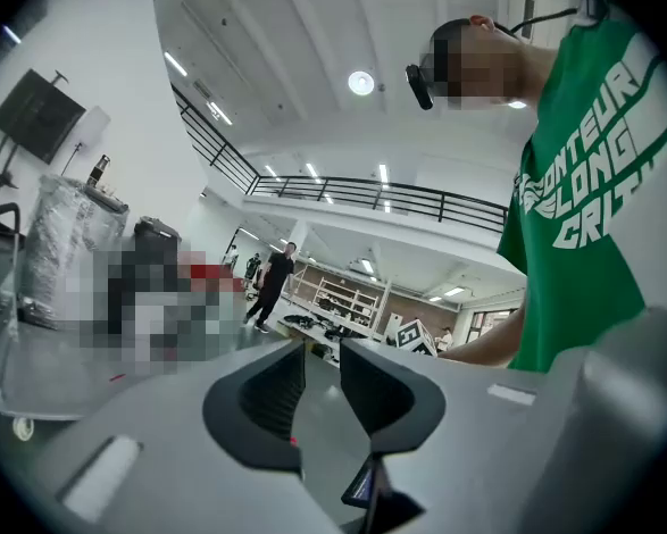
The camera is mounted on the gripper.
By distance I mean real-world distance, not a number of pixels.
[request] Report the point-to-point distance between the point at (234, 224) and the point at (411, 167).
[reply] 6.4 m.
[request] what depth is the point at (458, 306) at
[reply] 6.3 m.
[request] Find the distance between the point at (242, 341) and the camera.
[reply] 2.1 m.
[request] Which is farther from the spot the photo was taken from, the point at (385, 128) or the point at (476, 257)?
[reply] The point at (385, 128).
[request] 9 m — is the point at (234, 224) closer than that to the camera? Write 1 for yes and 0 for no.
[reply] 1
